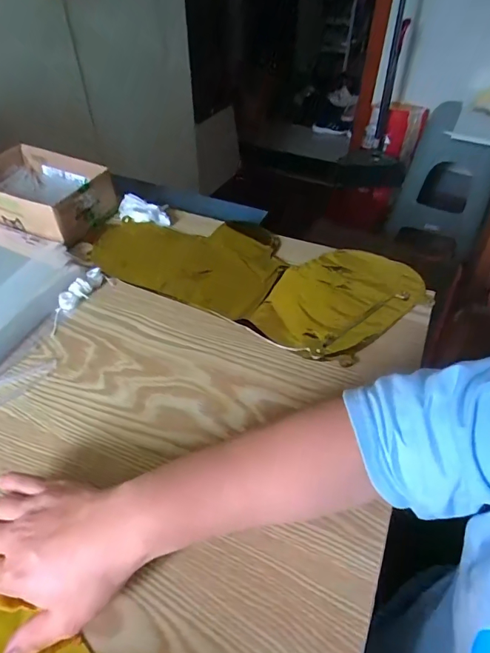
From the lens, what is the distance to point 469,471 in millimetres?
264

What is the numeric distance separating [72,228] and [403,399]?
509 mm

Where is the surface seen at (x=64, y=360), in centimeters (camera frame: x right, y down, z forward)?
(-20.2, 3.8, 47.4)

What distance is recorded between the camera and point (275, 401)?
43.8 centimetres

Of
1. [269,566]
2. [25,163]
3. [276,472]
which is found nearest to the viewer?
[276,472]

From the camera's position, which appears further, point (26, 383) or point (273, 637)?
point (26, 383)

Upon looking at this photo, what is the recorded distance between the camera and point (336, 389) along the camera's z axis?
0.447 meters

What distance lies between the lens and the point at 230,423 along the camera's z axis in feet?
1.382

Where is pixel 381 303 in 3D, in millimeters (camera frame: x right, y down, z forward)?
(174, -30, 540)

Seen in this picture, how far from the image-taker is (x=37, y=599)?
0.907 ft

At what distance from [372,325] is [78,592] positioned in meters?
0.400

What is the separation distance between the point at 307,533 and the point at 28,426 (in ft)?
0.925

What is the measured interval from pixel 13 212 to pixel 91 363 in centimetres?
28.8

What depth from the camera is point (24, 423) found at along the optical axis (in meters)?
0.419

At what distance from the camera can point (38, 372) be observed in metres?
0.461

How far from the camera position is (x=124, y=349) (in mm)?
486

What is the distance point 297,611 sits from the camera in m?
0.311

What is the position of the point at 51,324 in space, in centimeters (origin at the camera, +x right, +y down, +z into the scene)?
(-23.2, -0.2, 50.8)

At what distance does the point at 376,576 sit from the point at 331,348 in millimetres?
233

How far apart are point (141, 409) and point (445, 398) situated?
0.284 meters

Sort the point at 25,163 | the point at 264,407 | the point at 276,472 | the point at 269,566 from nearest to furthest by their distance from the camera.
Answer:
the point at 276,472, the point at 269,566, the point at 264,407, the point at 25,163

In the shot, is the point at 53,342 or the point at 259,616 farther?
the point at 53,342

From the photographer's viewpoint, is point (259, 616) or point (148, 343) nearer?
point (259, 616)
